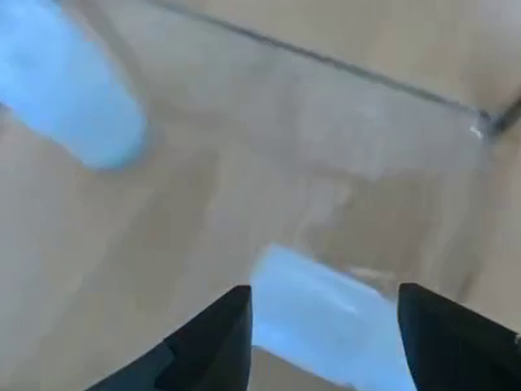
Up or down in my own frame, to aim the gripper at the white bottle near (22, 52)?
up
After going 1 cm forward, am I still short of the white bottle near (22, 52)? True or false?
true
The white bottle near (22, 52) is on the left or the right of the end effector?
left
